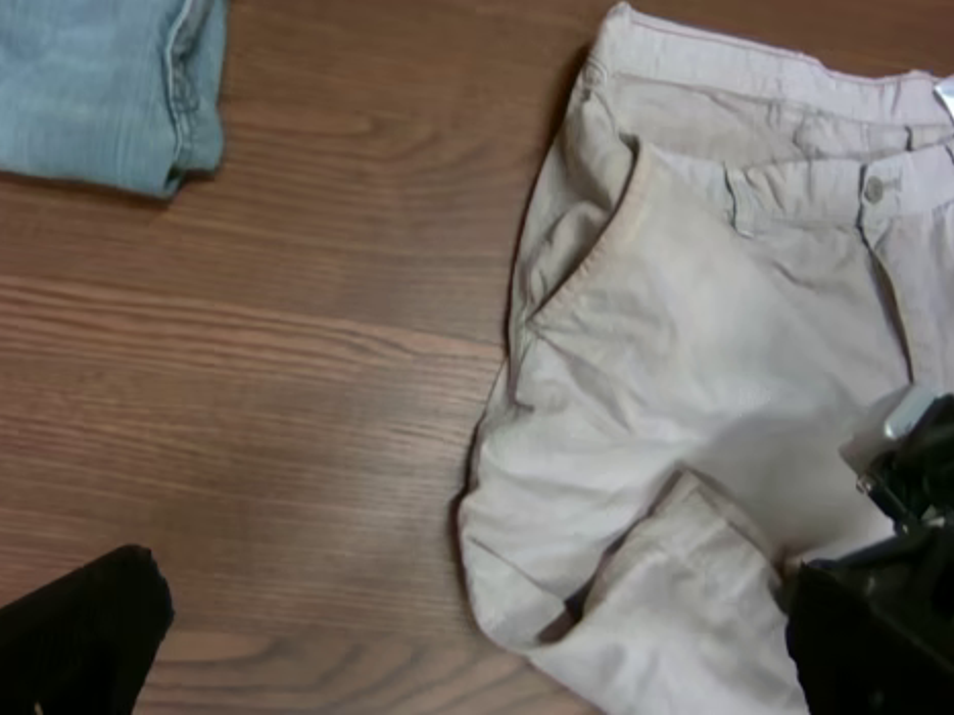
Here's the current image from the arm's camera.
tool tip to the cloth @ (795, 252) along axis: 32 cm
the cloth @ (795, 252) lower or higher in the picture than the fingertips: higher
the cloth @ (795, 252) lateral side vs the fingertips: right
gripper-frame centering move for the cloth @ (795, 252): 19 cm right, 5 cm down
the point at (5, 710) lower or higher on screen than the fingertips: lower
